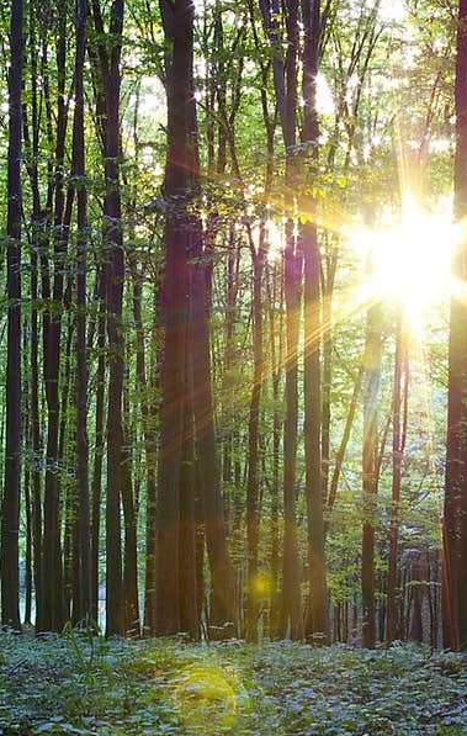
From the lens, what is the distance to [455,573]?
15.4 m

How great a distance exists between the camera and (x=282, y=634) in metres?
24.5

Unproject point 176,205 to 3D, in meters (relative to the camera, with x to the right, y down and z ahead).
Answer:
(-0.65, -1.88, 13.21)

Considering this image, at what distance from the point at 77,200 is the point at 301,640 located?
1049 cm

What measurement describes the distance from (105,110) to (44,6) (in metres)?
3.81

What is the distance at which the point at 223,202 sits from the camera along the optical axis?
13884 millimetres

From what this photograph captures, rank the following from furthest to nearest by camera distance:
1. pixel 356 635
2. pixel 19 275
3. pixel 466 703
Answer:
pixel 356 635 > pixel 19 275 > pixel 466 703

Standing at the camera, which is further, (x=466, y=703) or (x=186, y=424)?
(x=186, y=424)

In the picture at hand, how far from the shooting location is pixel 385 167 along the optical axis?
23.7m

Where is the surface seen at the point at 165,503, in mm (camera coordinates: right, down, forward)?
(-874, 1770, 13844)

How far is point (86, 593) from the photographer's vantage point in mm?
19381

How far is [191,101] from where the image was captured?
1420 centimetres

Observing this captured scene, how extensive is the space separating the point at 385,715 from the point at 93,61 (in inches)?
648

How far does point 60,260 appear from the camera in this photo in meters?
15.3

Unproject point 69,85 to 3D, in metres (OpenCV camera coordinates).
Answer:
(-3.67, -6.28, 25.85)

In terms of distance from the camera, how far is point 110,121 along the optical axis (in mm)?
18665

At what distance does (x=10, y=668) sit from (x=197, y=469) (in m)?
5.74

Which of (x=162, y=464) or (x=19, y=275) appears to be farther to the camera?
(x=19, y=275)

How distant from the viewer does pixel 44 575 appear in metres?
21.4

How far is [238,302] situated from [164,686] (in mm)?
24951

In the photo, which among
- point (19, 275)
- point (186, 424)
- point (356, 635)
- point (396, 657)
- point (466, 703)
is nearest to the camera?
point (466, 703)

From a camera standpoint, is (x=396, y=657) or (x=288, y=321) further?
(x=288, y=321)

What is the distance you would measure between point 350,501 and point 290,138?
622 inches
